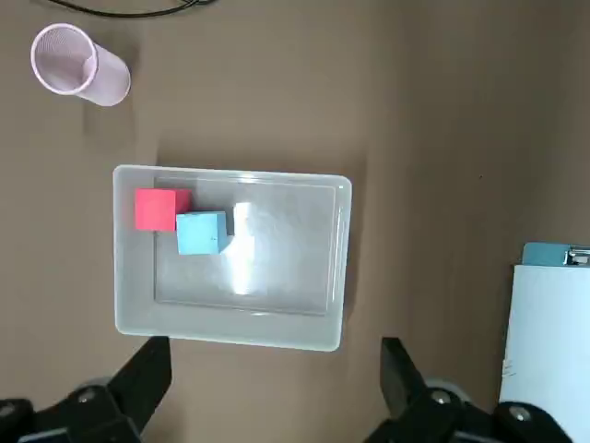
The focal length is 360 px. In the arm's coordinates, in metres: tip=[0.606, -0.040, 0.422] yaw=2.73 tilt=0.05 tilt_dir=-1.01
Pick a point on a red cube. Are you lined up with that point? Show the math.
Red cube: pixel (158, 209)
Going straight down, the gripper lands at: (306, 231)
Gap right in the picture ≈ -0.214 m
Gap up in the picture ≈ 0.040 m
Picture right, in the arm's axes = (cos(yaw), sin(yaw)) = (cos(2.73), sin(2.73)) = (-0.916, 0.400)
Picture up, in the arm's axes = (-sin(yaw), cos(yaw)) = (-0.400, -0.916)
Move = gap right * picture right + gap up * picture up = -0.214 * (-0.916, 0.400) + 0.040 * (-0.400, -0.916) = (0.180, -0.122) m
Target = tip + move = (0.606, -0.040) + (0.180, -0.122) = (0.786, -0.162) m
Length of the move = sqrt(0.180^2 + (-0.122)^2) = 0.217 m
Lined up (within 0.02 m)? 0.217 >= 0.02, so no
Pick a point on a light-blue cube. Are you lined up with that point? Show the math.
Light-blue cube: pixel (202, 233)
Going straight down, the gripper lands at: (306, 231)
Gap right in the picture ≈ -0.150 m
Gap up in the picture ≈ 0.006 m
Picture right, in the arm's axes = (cos(yaw), sin(yaw)) = (cos(2.73), sin(2.73)) = (-0.916, 0.400)
Picture up, in the arm's axes = (-sin(yaw), cos(yaw)) = (-0.400, -0.916)
Move = gap right * picture right + gap up * picture up = -0.150 * (-0.916, 0.400) + 0.006 * (-0.400, -0.916) = (0.135, -0.065) m
Target = tip + move = (0.606, -0.040) + (0.135, -0.065) = (0.741, -0.105) m
Length of the move = sqrt(0.135^2 + (-0.065)^2) = 0.150 m
Lined up (within 0.02 m)? 0.150 >= 0.02, so no
